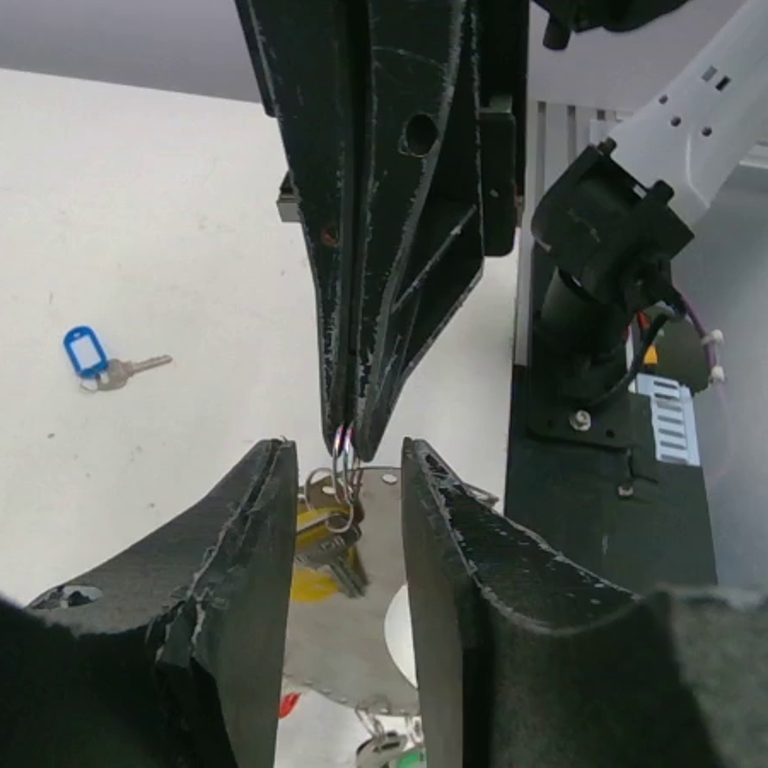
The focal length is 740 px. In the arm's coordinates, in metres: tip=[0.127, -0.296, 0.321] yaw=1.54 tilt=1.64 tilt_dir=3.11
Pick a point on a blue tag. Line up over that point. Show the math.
Blue tag: at (81, 342)
Going straight down, the gripper lands: below the image
Offset right in the image ≈ -0.181 m
Offset up in the image ≈ 0.288 m
Image right, in the arm's axes = (cos(yaw), sin(yaw)) = (cos(1.54), sin(1.54)) = (0.031, 1.000)
Image up, in the arm's axes = (-sin(yaw), cos(yaw)) = (-1.000, 0.031)
Move = offset right * image right + offset up * image up = -0.181 * (0.031, 1.000) + 0.288 * (-1.000, 0.031) = (-0.294, -0.172) m
Goal = tip + move = (0.127, -0.296) + (-0.294, -0.172) = (-0.167, -0.468) m
Length of the move = sqrt((-0.294)^2 + (-0.172)^2) = 0.341 m
Lined up to begin with (within 0.02 m)? 0.341 >= 0.02, so no
